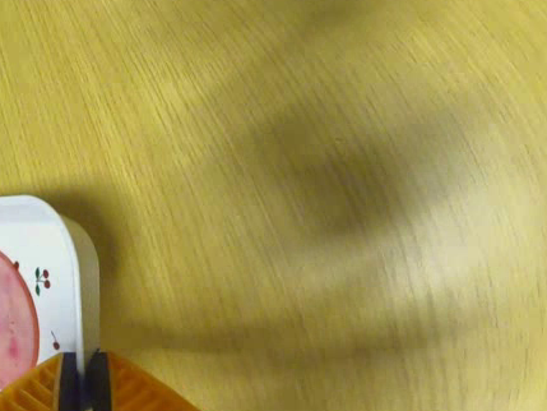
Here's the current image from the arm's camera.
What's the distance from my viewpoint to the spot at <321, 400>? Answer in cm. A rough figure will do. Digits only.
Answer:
16
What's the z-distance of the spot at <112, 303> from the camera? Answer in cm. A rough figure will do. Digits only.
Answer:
18
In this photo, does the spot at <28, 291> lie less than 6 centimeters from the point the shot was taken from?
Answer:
No
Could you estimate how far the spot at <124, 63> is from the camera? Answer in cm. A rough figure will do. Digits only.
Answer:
19
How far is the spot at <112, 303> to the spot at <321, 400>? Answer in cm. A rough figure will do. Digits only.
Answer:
11
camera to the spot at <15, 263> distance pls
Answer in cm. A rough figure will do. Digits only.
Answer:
15
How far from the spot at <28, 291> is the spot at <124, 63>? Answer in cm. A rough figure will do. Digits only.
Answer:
14
